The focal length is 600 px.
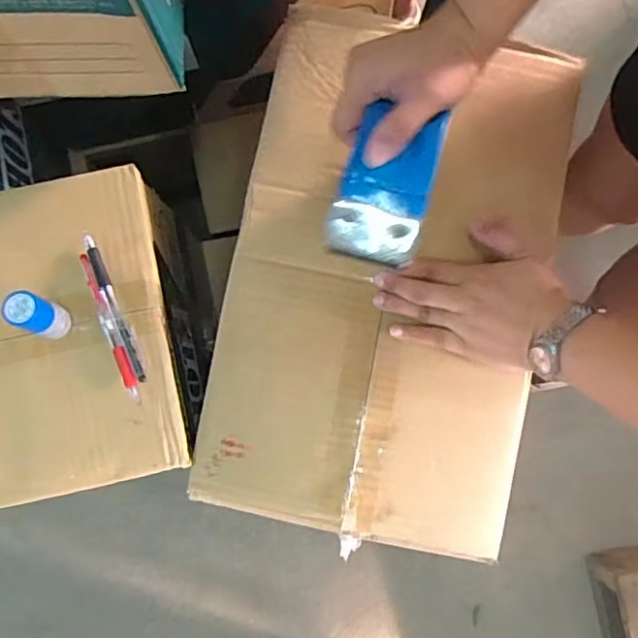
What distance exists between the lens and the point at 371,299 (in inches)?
20.47

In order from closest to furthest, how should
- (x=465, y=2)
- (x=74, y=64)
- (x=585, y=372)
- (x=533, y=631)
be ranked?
1. (x=465, y=2)
2. (x=585, y=372)
3. (x=74, y=64)
4. (x=533, y=631)

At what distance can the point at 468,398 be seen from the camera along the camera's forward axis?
1.651ft

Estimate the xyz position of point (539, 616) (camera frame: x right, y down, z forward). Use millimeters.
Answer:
(425, 572, 1163)

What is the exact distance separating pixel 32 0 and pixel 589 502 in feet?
3.96

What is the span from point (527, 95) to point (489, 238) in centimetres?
14.0

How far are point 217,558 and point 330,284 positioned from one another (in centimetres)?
85.0

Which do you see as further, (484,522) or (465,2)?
(484,522)

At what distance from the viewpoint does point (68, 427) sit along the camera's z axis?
0.50 m

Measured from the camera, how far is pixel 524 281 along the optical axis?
0.48 m

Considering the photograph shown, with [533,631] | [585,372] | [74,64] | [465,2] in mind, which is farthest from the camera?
[533,631]

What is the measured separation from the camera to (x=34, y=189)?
526mm

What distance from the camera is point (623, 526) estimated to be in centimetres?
118.0

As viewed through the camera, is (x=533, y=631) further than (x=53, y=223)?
Yes

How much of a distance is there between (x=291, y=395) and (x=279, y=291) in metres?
0.09

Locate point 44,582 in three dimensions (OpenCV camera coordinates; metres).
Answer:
(-0.522, 0.500, 1.147)

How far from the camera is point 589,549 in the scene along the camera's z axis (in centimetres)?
117.8

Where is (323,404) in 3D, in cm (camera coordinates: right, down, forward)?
(0.4, 7.0, 49.5)

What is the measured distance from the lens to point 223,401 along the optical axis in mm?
507

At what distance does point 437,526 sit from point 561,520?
82.3 cm

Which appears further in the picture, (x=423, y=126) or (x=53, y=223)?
(x=53, y=223)

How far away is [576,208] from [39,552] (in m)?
1.12

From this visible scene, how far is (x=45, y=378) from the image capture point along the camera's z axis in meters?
0.50
